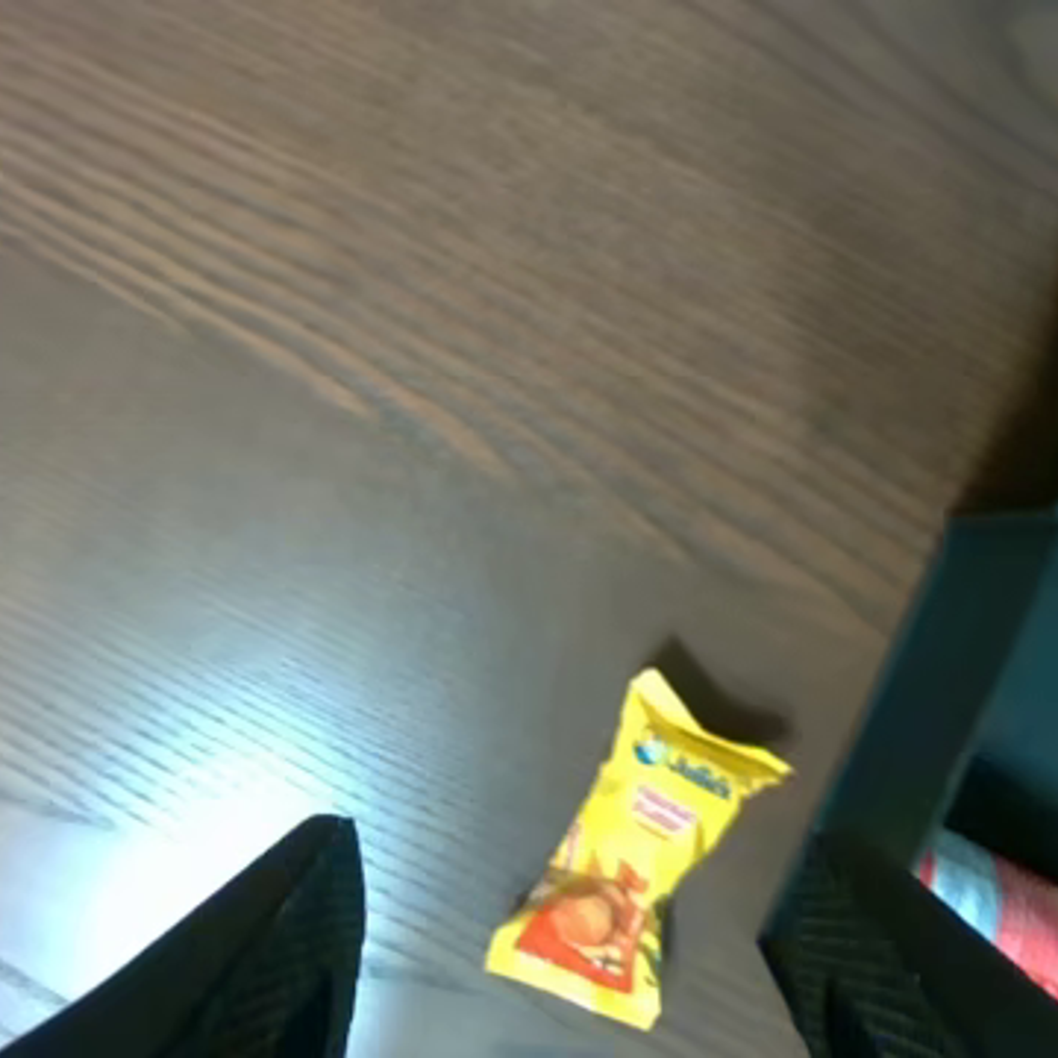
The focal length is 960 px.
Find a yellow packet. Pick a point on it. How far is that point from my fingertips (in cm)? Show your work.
Where the fingertips would meet: at (564, 867), depth ≈ 9.5 cm
Yellow packet: at (577, 944), depth ≈ 33.6 cm
Ahead = object depth - fingertip depth = 33.6 - 9.5 = 24.1 cm
Right of the fingertips ≈ 0.2 cm
Down from the fingertips ≈ 11.3 cm
Total distance = √(ahead² + right² + down²) = √(24.1² + 0.2² + 11.3²) = 26.6 cm
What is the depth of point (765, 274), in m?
0.37
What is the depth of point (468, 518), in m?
0.36
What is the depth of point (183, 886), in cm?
35.9
